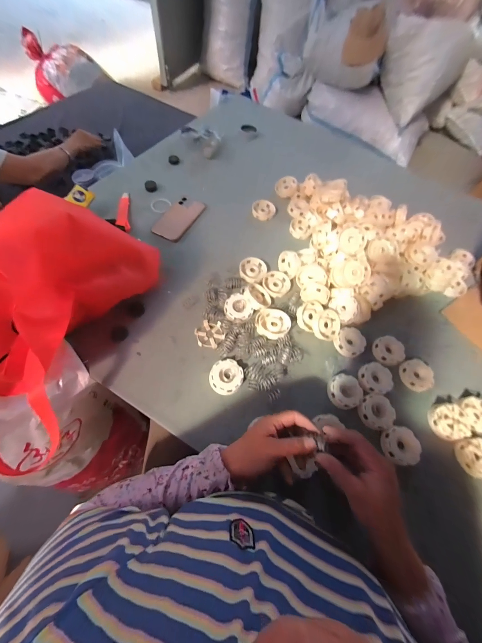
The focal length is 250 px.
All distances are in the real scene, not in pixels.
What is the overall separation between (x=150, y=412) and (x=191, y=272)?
33.0 cm

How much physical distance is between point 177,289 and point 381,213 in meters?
0.587

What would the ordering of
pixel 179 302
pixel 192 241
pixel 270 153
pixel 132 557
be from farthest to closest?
pixel 270 153 > pixel 192 241 > pixel 179 302 > pixel 132 557

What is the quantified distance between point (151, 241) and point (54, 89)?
1529 millimetres

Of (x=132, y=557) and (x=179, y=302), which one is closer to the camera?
(x=132, y=557)

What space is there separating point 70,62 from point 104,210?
4.520ft

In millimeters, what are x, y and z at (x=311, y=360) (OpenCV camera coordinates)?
(155, 87, 555)

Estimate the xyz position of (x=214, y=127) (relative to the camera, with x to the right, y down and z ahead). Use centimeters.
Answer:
(-9.4, -70.0, 90.8)

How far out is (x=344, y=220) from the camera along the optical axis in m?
0.669

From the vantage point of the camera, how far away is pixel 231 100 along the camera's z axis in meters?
1.050

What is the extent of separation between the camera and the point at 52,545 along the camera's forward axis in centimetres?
27.2

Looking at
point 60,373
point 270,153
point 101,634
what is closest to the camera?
point 101,634

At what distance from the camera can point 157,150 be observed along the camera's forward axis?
0.847 m

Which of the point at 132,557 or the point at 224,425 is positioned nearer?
the point at 132,557

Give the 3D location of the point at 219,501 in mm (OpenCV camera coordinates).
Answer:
(-28, 231, 324)

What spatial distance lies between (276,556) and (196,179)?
89.2 cm

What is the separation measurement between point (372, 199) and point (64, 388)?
3.182ft

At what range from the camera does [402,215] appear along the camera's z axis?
699 millimetres

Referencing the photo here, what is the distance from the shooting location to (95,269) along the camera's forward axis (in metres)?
0.416

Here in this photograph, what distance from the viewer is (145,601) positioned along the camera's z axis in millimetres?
197

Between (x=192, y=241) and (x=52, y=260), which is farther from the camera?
(x=192, y=241)

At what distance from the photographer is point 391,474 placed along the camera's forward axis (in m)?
0.327

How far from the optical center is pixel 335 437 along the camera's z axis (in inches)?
14.29
